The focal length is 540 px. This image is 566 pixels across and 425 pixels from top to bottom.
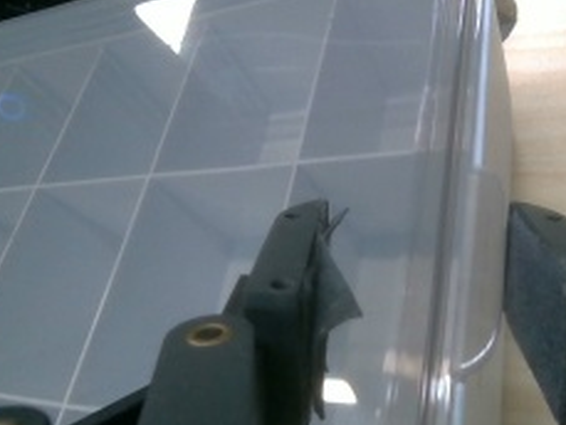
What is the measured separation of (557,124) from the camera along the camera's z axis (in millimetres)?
184

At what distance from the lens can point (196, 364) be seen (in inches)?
2.59

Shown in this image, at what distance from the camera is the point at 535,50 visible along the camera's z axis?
201 mm

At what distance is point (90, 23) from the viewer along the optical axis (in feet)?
0.81

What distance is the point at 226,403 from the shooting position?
59 millimetres

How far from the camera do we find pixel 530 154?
185 millimetres

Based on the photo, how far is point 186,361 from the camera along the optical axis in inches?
2.61

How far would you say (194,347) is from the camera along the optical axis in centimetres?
6.9
